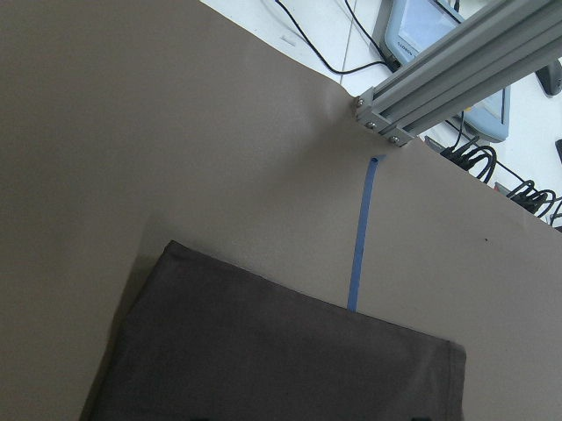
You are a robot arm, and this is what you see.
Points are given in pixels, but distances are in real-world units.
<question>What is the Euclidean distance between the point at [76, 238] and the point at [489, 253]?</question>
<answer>about 44.0 cm</answer>
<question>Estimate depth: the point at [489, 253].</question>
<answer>about 48.4 cm</answer>
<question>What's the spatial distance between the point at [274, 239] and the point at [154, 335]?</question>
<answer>about 11.9 cm</answer>
